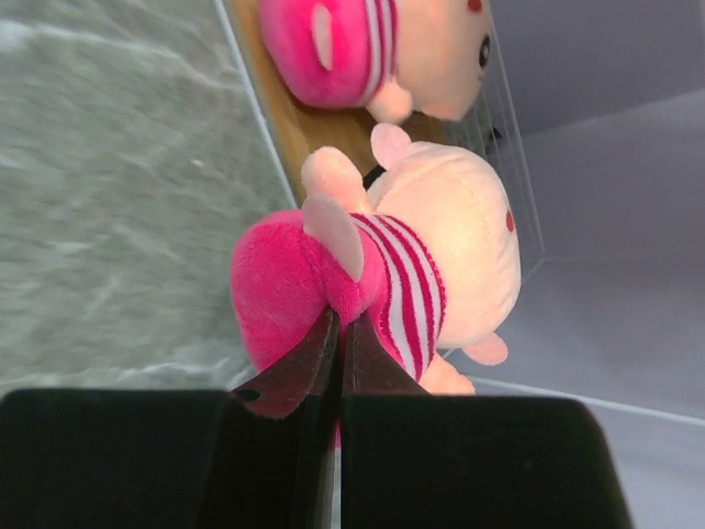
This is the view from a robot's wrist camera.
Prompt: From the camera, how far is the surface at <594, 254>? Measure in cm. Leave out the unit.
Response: 40.0

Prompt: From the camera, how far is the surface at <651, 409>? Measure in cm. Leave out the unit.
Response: 31.3

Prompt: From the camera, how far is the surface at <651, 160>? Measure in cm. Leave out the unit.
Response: 40.5

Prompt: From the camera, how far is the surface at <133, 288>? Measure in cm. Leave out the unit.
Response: 23.7

